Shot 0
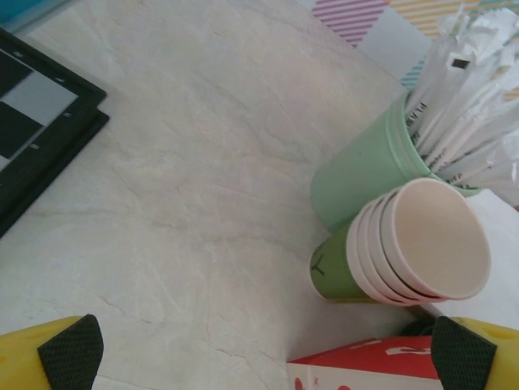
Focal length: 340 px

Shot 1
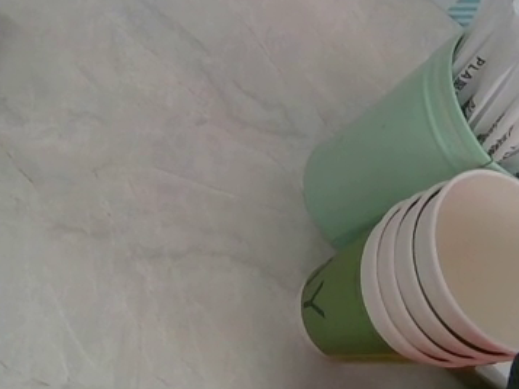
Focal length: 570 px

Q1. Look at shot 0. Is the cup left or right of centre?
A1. right

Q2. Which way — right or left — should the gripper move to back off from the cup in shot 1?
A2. left

